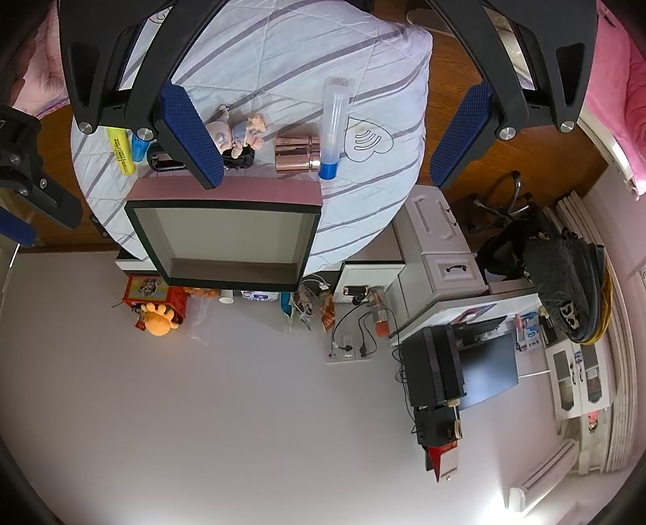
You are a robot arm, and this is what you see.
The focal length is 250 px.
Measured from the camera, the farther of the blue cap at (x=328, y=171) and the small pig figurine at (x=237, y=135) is the blue cap.
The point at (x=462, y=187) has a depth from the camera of 1.315m.
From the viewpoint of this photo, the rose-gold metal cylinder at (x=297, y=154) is 0.260m away.
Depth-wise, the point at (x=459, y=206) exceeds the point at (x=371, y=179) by 1.122m.
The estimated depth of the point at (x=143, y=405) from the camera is 0.888m.
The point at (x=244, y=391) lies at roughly 1.069m from the camera.
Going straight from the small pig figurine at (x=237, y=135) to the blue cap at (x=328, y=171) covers 0.122m.
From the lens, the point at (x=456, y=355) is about 0.974m away.
